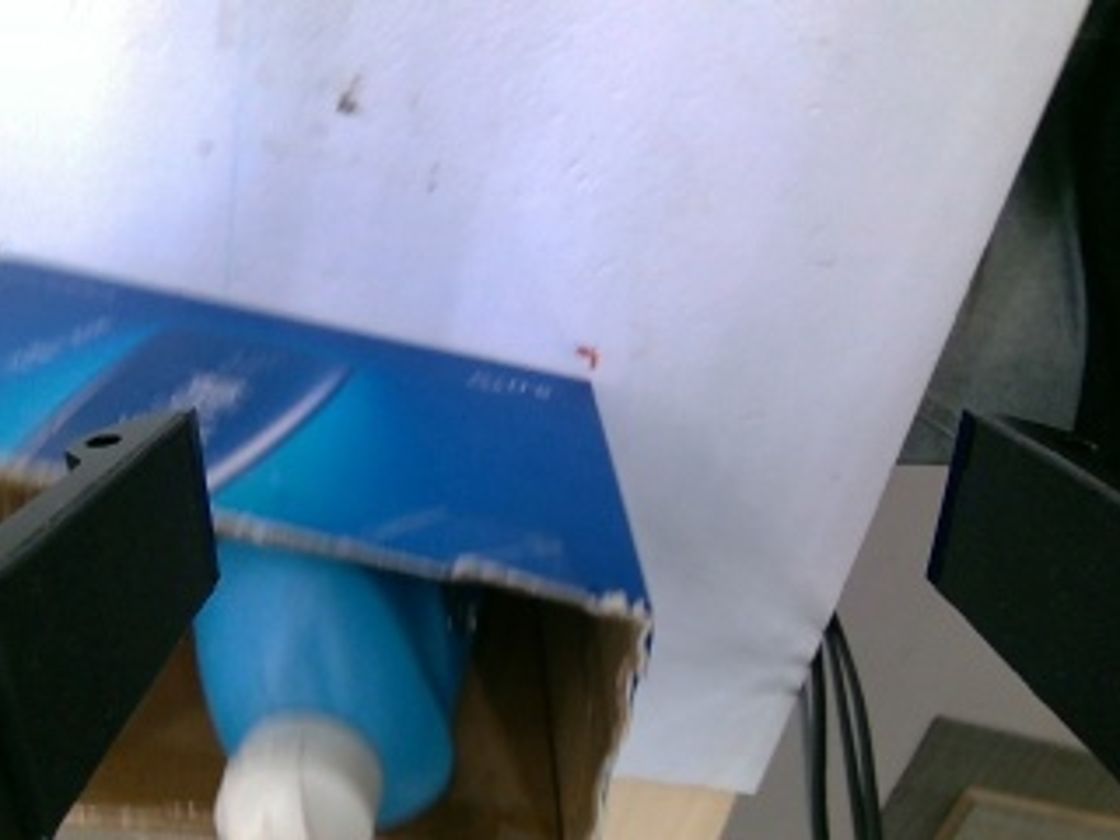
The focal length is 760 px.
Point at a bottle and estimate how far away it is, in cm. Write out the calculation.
Position in the image: (330, 638)
Edge pixels: (205, 687), (448, 720)
Size in the image = √((448 - 205)² + (720 - 687)²) = 245 px
True size ≈ 5.9 cm
Depth = focal length · true size / size in the image = 760 · 5.9 / 245 = 18.3 cm
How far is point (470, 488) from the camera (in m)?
0.20
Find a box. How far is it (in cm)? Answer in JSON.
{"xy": [407, 460], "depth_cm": 21.3}
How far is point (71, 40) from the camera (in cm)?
27.6
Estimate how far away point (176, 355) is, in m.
0.24
